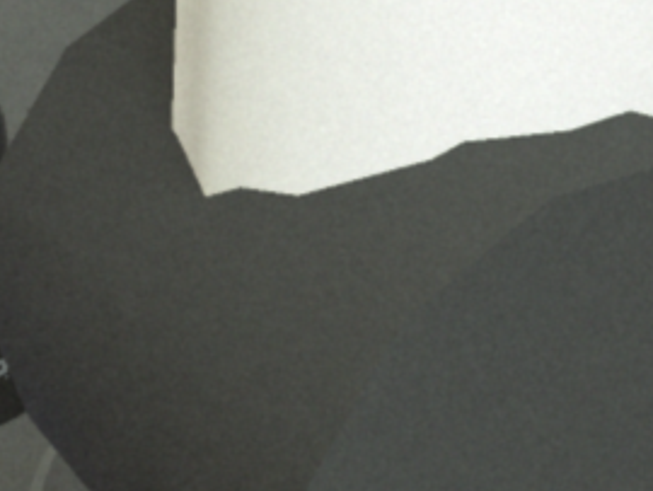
distance camera to the surface at <194, 260> (centimetres)	29
distance camera to the surface at <596, 293> (centimetres)	27
distance from camera to the surface at <385, 356> (centimetres)	26
the surface at <630, 395> z-depth (centimetres)	28
estimated depth of the surface at <526, 175> (centimetres)	26
the surface at <426, 431> observed depth (centimetres)	26
